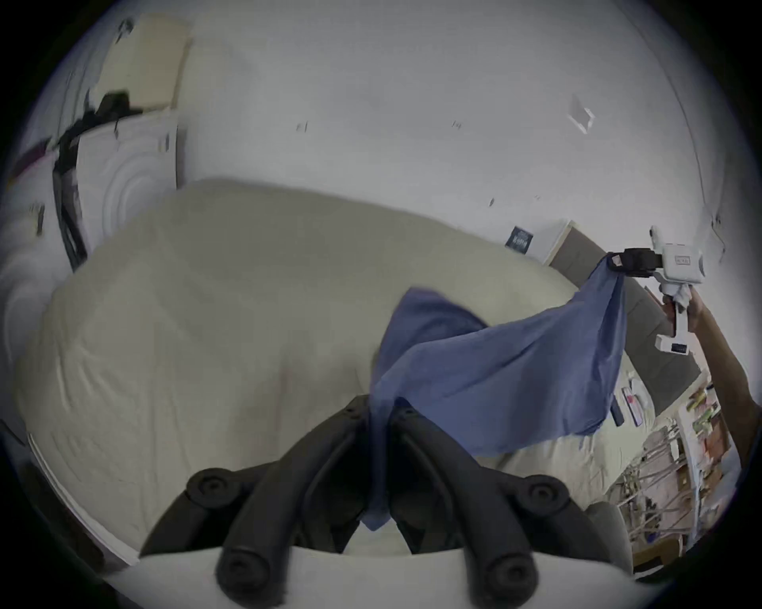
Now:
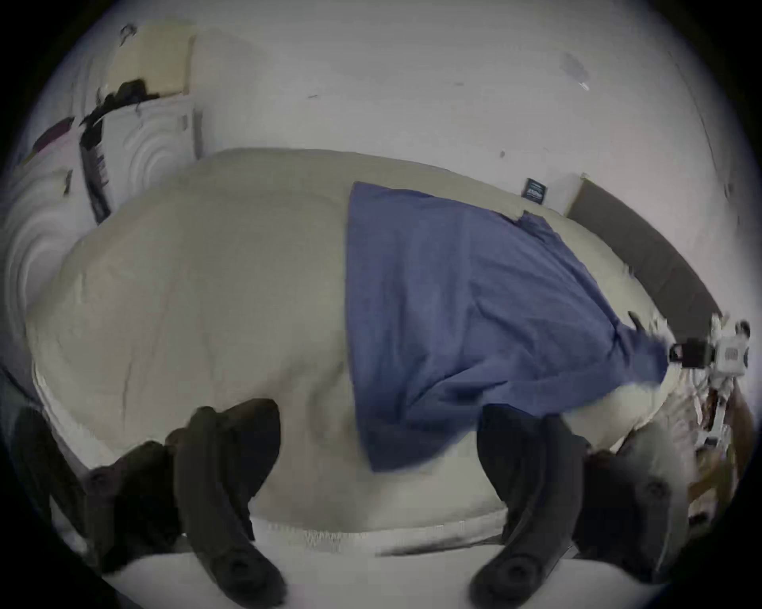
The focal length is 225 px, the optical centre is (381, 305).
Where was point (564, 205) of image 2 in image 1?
[548, 254]
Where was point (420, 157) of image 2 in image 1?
[404, 203]
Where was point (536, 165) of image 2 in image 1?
[524, 213]
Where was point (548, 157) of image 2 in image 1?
[538, 204]
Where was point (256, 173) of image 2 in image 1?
[222, 242]
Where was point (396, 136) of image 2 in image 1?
[381, 180]
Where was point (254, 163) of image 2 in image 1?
[224, 220]
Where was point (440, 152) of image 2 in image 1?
[426, 198]
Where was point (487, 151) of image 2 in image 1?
[475, 199]
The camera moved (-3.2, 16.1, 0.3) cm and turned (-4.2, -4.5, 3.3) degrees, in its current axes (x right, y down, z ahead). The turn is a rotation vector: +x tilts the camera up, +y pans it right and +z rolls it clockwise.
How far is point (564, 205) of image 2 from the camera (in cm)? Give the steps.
Match in image 1: (548, 254)
Lens distortion: too large to triangulate
Depth by eye ≈ 106.2 cm
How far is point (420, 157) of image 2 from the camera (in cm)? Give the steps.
Match in image 1: (404, 203)
Lens distortion: too large to triangulate
Depth by eye ≈ 94.7 cm
